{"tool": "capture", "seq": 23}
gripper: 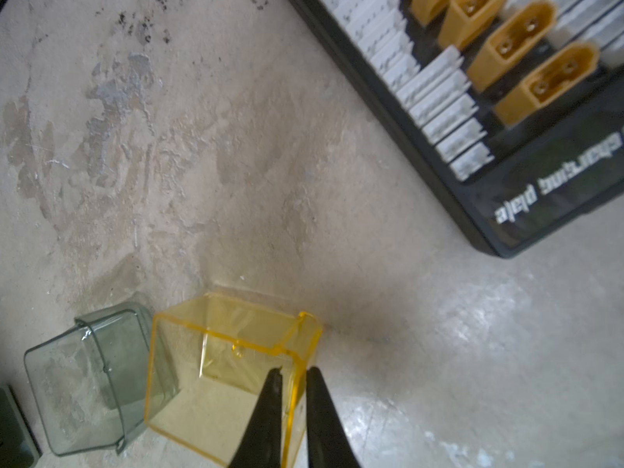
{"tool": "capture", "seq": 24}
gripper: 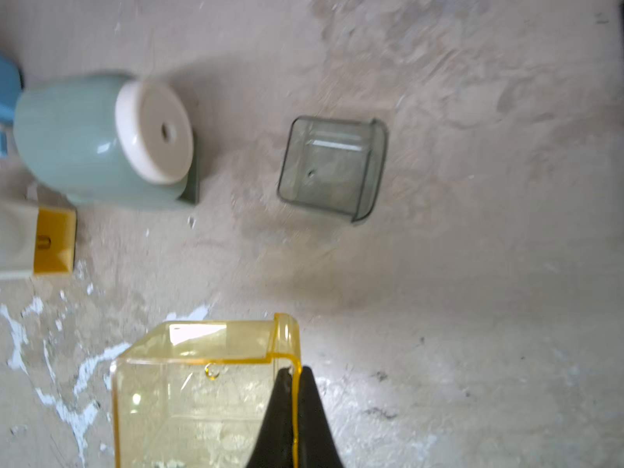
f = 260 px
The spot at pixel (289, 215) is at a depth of 7.2 in.
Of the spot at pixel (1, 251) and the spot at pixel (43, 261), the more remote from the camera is the spot at pixel (43, 261).
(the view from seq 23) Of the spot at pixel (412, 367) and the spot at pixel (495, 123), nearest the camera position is the spot at pixel (495, 123).
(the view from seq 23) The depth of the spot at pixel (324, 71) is 4.3 in.
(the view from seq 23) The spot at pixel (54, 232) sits 5.7 in from the camera.
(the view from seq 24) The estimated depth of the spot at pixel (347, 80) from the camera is 7.3 in.
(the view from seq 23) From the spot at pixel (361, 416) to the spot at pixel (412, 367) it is 1.2 in.
